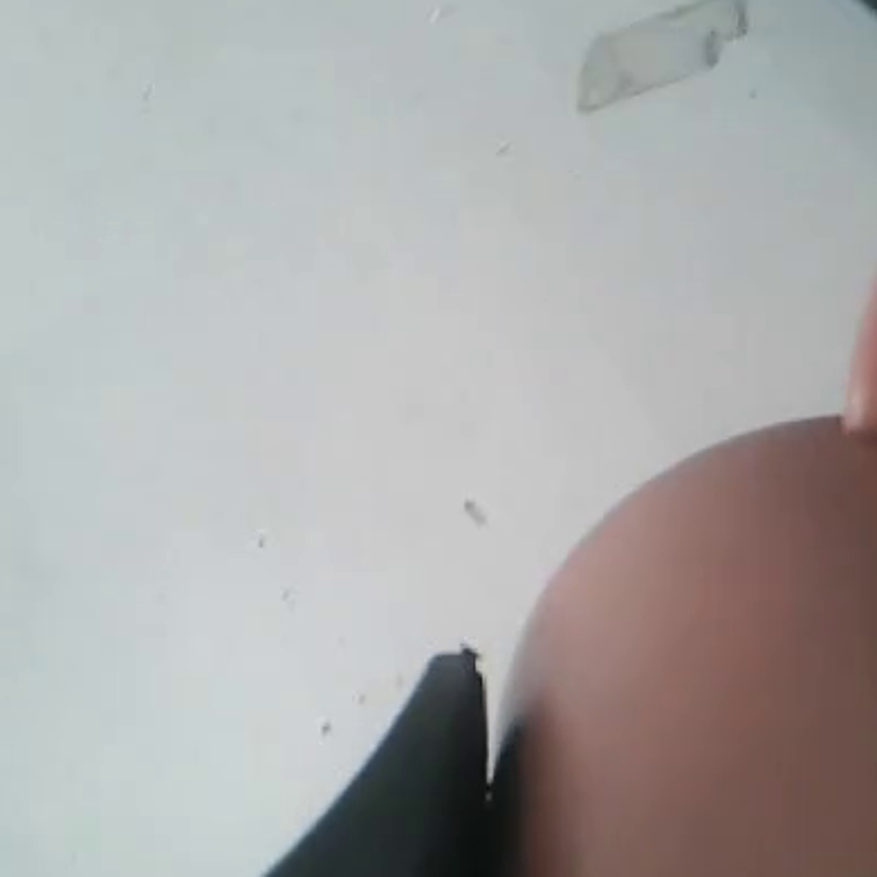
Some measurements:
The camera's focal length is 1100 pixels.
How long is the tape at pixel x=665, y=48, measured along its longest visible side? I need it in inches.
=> 1.9 inches
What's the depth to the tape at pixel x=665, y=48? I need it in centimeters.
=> 30.3 centimeters
